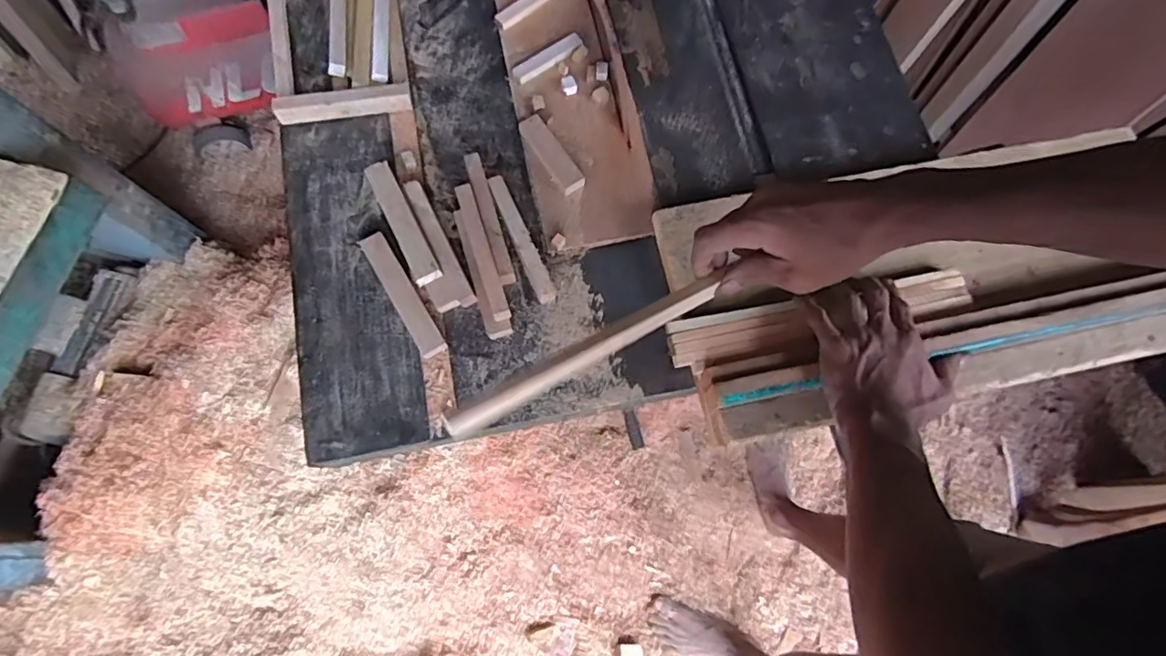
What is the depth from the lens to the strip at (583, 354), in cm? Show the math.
Opposite edges: (445, 432), (723, 274)
Physical span across the line of sight ≈ 21.0 cm
Span in pixels = √((723 - 445)² + (432 - 274)²) = 320 px
Focal length ≈ 570 px
Distance from the camera = focal length · physical span / span in pixels = 570 · 21.0 / 320 = 37.4 cm
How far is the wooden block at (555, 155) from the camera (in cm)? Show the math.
Opposite edges: (524, 119), (577, 191)
Physical span across the line of sight ≈ 9.6 cm
Span in pixels = √((577 - 524)² + (191 - 119)²) = 89 px
Distance from the camera = focal length · physical span / span in pixels = 570 · 9.6 / 89 = 61.5 cm
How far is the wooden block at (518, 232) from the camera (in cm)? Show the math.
Opposite edges: (492, 177), (550, 301)
Physical span across the line of sight ≈ 13.9 cm
Span in pixels = √((550 - 492)² + (301 - 177)²) = 137 px
Distance from the camera = focal length · physical span / span in pixels = 570 · 13.9 / 137 = 57.8 cm
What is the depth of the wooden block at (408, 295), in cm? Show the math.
Opposite edges: (369, 236), (436, 355)
Physical span across the line of sight ≈ 13.4 cm
Span in pixels = √((436 - 369)² + (355 - 236)²) = 137 px
Distance from the camera = focal length · physical span / span in pixels = 570 · 13.4 / 137 = 55.8 cm
